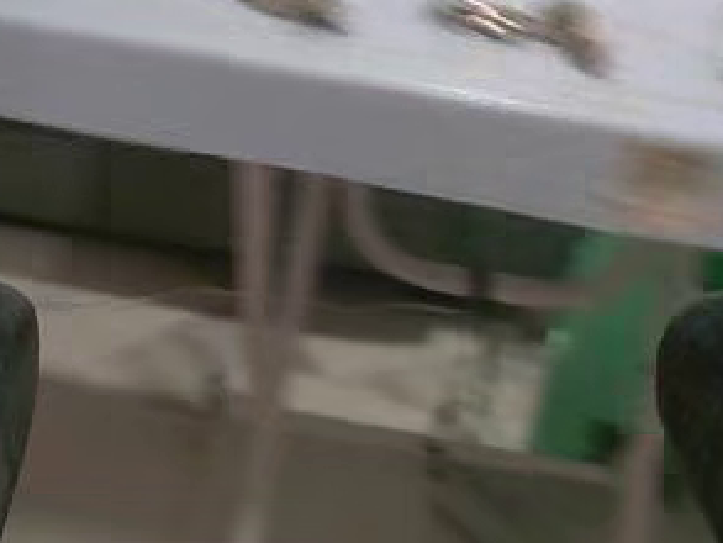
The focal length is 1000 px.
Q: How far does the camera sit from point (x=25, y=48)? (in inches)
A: roughly 13.9 inches
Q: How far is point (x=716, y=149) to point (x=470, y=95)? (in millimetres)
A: roughly 81 millimetres
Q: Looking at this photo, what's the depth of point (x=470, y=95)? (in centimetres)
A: roughly 34.6 centimetres
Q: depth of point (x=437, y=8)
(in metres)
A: roughly 0.426 metres
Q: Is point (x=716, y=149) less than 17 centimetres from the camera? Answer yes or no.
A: no
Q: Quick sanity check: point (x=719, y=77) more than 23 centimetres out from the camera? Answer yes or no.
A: yes
